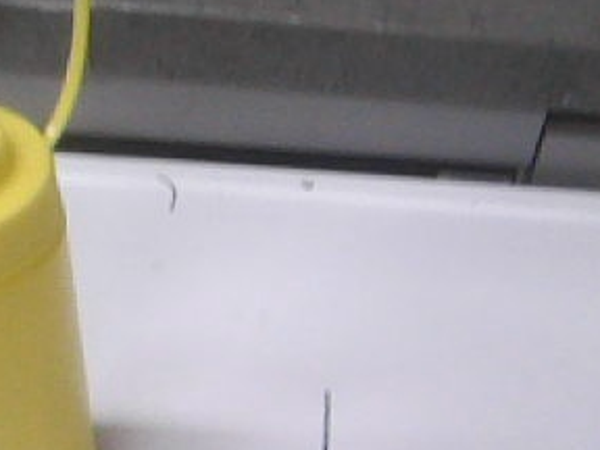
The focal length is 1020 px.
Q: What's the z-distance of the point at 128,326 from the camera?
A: 45.0 cm
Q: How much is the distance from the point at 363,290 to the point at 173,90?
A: 13.6 cm
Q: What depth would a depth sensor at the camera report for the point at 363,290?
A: 47.5 cm
